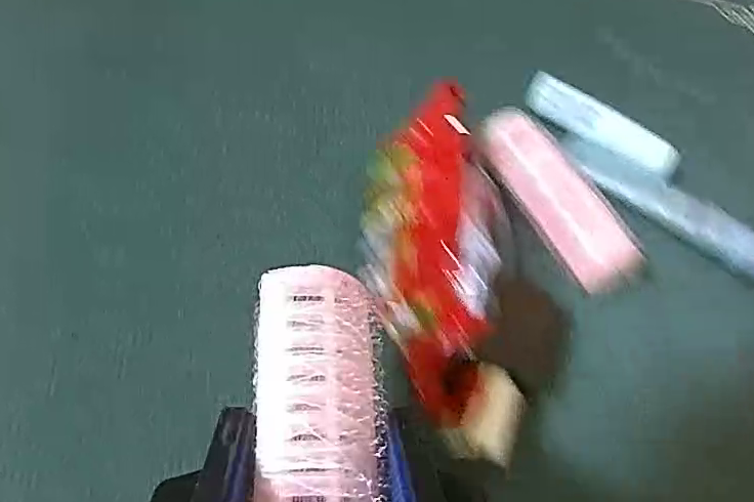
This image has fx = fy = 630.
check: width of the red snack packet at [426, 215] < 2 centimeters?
no
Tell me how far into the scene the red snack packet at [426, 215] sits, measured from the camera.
about 18.3 centimeters
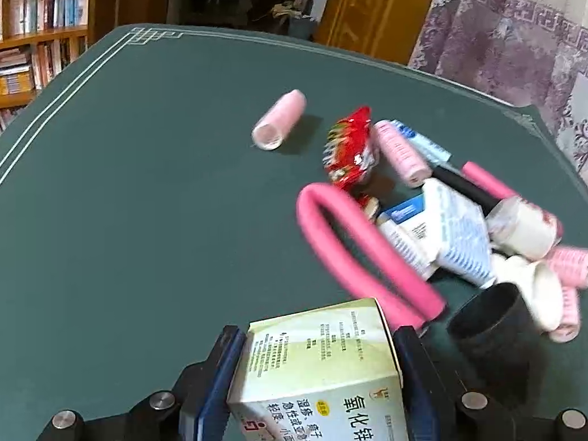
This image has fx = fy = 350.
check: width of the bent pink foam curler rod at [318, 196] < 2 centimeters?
no
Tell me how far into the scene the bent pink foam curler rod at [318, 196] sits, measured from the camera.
about 22.4 centimeters
